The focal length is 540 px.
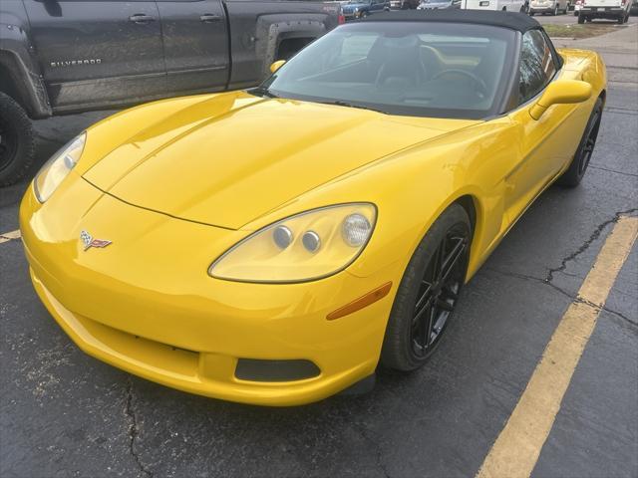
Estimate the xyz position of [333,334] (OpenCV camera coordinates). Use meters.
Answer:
(0.05, 0.30, 1.70)

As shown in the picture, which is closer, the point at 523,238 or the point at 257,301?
the point at 257,301

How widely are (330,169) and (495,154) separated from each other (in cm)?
84

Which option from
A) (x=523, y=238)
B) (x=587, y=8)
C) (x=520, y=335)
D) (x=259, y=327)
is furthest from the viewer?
(x=587, y=8)

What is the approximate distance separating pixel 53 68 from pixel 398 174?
343cm

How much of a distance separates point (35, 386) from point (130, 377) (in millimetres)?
351

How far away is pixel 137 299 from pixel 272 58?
4471 millimetres

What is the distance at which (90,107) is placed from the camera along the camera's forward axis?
455cm

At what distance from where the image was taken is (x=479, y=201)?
91.4 inches

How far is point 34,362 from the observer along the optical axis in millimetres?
2236

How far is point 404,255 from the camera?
5.99 feet

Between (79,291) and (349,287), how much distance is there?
0.91m

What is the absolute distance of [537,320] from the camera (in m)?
2.68

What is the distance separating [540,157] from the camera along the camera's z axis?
10.1ft

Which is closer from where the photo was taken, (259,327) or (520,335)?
(259,327)

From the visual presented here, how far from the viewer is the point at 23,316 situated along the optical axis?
2539 mm

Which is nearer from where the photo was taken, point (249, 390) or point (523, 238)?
point (249, 390)

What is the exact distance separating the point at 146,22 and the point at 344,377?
3.97 metres

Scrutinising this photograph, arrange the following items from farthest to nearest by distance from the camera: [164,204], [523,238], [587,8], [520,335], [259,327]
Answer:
1. [587,8]
2. [523,238]
3. [520,335]
4. [164,204]
5. [259,327]

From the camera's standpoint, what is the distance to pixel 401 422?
201 centimetres

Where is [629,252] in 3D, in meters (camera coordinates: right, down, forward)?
(1.94, 0.08, 3.41)

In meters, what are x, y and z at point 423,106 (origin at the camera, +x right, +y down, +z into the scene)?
(0.52, -0.66, 2.70)

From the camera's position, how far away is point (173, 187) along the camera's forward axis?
6.72ft
